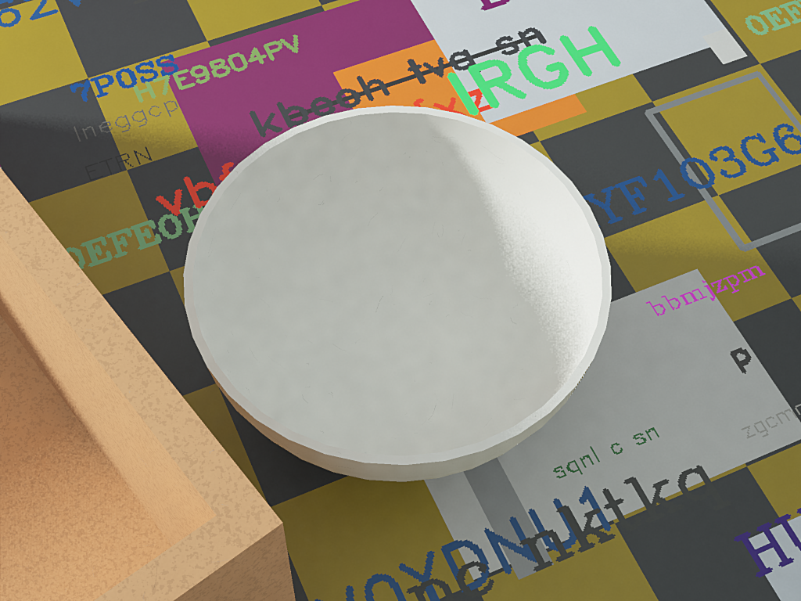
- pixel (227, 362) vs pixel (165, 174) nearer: Pixel (227, 362)
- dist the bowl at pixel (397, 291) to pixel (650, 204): 11.0 cm
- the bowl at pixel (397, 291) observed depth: 49.7 cm
